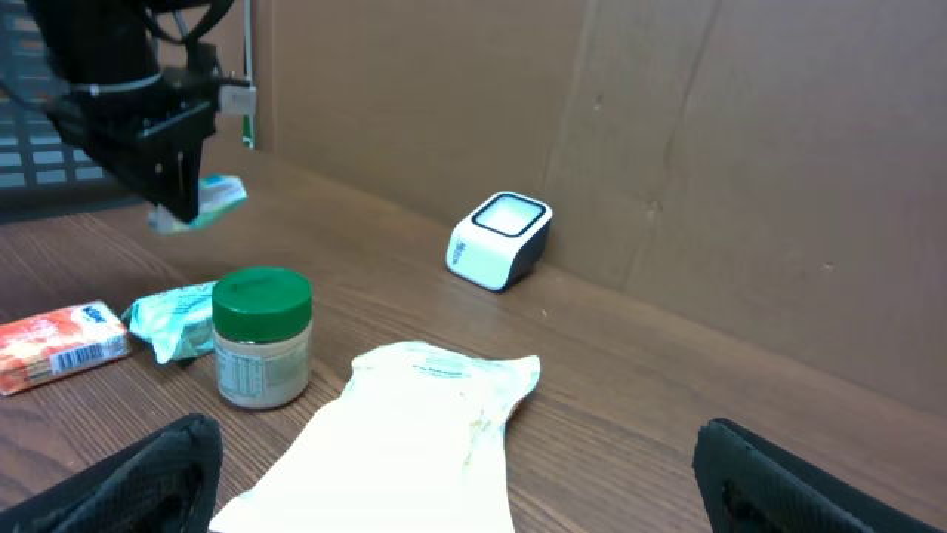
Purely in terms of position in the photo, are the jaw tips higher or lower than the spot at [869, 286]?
Lower.

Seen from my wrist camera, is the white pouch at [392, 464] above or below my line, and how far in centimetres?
down 16.0

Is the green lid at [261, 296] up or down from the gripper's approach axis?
down

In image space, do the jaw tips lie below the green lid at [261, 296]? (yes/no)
Yes.

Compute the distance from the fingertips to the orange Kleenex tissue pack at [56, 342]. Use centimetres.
37.9

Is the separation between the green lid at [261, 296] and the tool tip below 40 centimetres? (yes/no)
Yes.

